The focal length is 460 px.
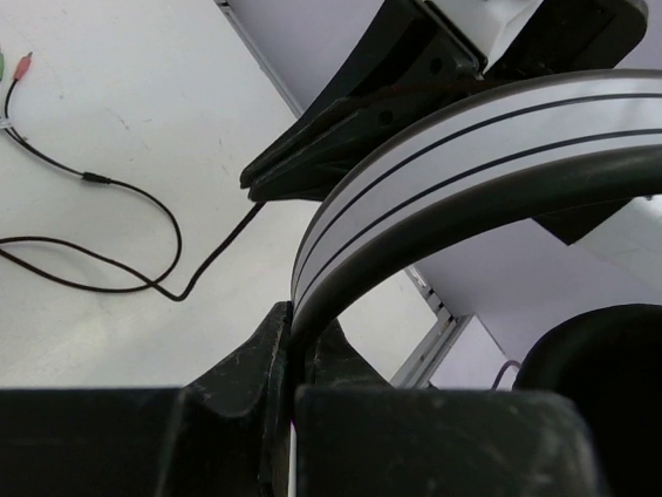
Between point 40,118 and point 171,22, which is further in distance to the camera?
point 171,22

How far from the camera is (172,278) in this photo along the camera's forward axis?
0.51m

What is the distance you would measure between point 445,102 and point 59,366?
0.40m

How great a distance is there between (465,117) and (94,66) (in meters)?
0.59

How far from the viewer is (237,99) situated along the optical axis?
2.255 feet

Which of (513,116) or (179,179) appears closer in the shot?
(513,116)

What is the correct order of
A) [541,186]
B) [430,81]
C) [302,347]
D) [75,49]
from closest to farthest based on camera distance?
1. [541,186]
2. [302,347]
3. [430,81]
4. [75,49]

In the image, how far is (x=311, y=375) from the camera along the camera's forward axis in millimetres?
89

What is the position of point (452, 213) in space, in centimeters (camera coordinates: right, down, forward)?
(2.2, -0.6, 8.5)

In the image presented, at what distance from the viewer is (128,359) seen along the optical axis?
44.6 cm

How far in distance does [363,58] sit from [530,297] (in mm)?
617

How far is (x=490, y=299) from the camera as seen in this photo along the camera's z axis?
78.5cm

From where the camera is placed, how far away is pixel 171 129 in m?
0.59

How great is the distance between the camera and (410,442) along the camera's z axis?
3.2cm

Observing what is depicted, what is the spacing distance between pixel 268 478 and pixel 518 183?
67mm

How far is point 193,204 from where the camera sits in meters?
0.57

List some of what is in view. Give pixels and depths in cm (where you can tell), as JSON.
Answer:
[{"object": "white headband", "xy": [483, 129], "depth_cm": 9.5}, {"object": "thin black cable", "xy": [179, 237]}]

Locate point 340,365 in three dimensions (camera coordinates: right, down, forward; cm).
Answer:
(0.2, 2.4, 9.3)
